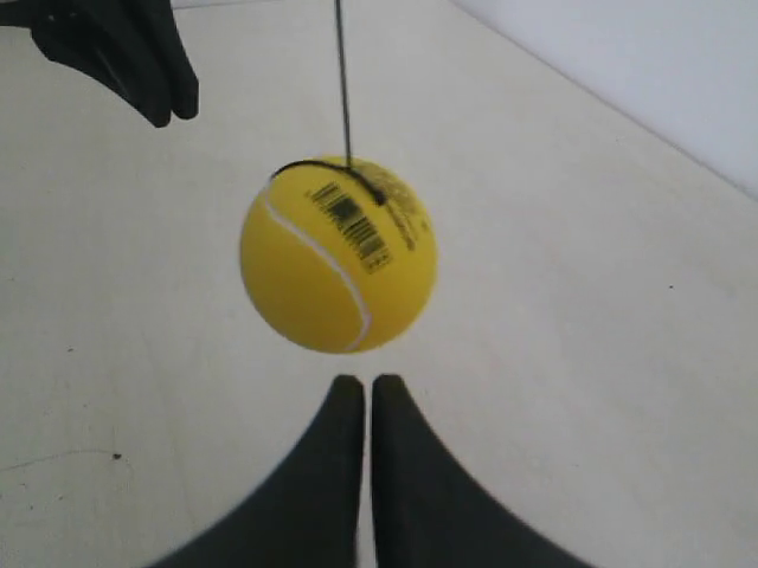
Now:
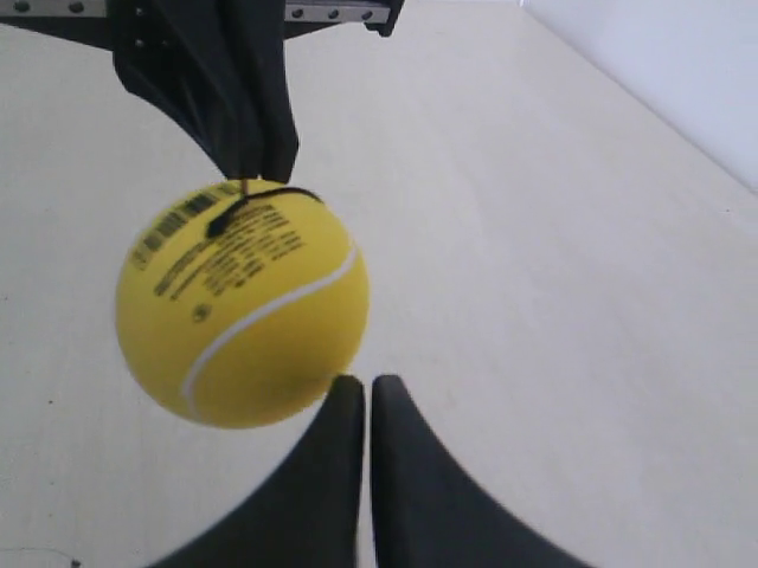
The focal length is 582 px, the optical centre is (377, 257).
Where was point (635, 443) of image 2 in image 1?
[547, 321]
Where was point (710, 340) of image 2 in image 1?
[605, 243]
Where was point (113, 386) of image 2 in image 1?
[121, 333]
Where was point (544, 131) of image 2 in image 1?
[463, 97]
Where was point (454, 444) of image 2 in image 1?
[406, 339]
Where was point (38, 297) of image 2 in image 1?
[42, 275]
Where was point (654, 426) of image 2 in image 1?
[561, 308]
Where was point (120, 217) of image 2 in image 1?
[99, 205]
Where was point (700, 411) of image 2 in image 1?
[597, 293]
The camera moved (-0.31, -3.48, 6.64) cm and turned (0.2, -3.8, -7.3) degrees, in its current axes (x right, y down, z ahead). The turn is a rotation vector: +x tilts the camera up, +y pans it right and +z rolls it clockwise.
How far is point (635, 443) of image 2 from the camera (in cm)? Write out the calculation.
Match in image 1: (547, 321)
Lens distortion: small
With the camera's turn undone = (547, 321) rotated by (-0.2, 3.8, 7.3) degrees = (580, 348)
Disparity in y = 348 - 443 = -95 px
Pixels from centre = 348 - 257 = 91 px
Depth = (focal length * move down - pixels from centre * move ahead) / disparity = (582 * (-3.48) - 91 * 6.64) / (-95) = (-2025.36 - 604.24) / (-95) = -2629.6 / (-95) = 27.7 cm
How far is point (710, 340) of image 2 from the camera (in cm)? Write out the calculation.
Match in image 1: (605, 243)
Lens distortion: small
With the camera's turn undone = (605, 243) rotated by (-0.2, 3.8, 7.3) degrees = (650, 277)
Disparity in y = 277 - 340 = -63 px
Pixels from centre = 277 - 257 = 20 px
Depth = (focal length * move down - pixels from centre * move ahead) / disparity = (582 * (-3.48) - 20 * 6.64) / (-63) = (-2025.36 - 132.8) / (-63) = -2158.16 / (-63) = 34.3 cm
